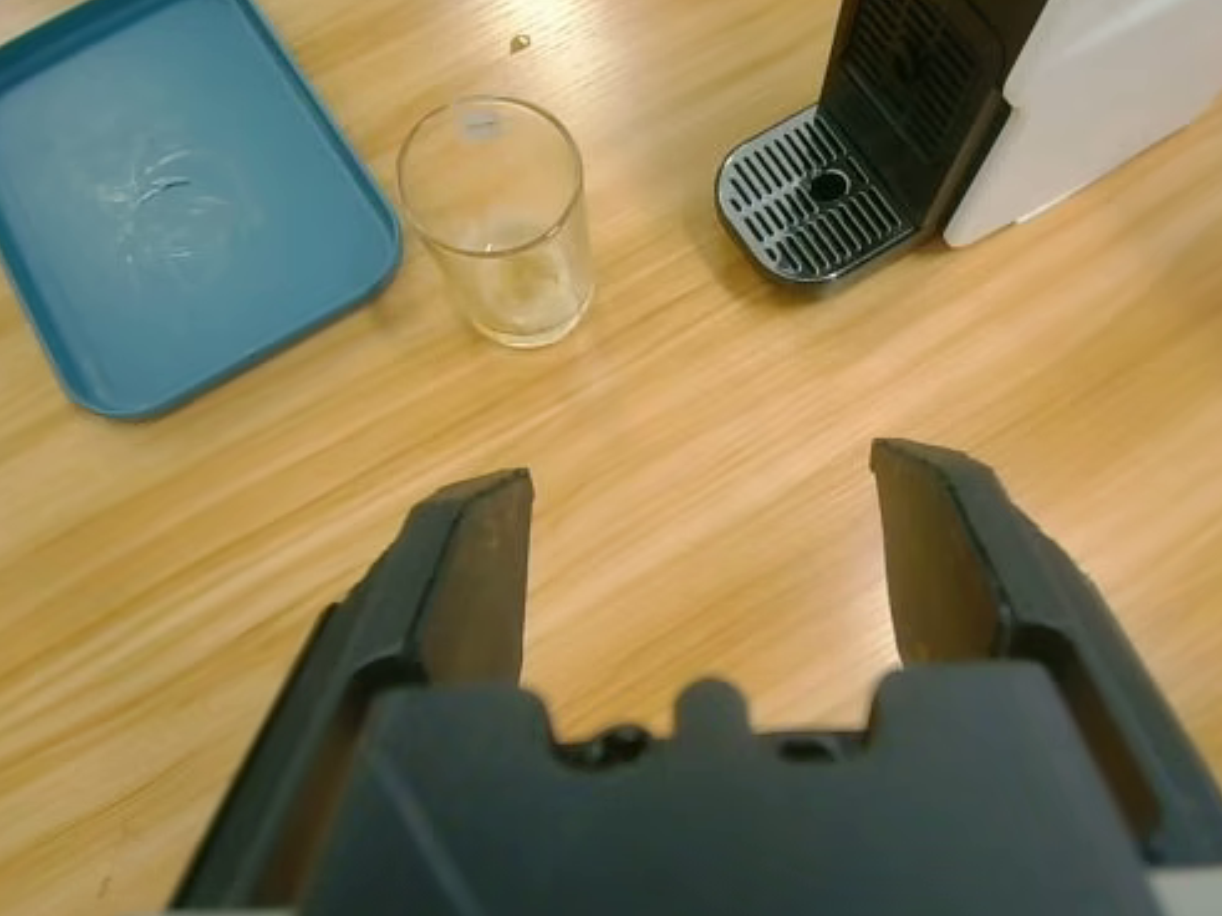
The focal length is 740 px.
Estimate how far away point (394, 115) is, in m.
0.39
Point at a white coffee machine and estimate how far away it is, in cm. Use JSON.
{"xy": [1034, 33], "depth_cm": 24.1}
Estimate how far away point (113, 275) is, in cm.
36.0
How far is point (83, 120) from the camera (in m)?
0.38
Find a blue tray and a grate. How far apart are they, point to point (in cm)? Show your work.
Blue tray: pixel (182, 215), depth ≈ 36.8 cm
Grate: pixel (802, 202), depth ≈ 35.6 cm
Gap across the image ≈ 30.8 cm
Depth gap = 36.8 - 35.6 = 1.2 cm
Total distance = √(gap across the image² + depth gap²) = √(30.8² + 1.2²) = 30.8 cm
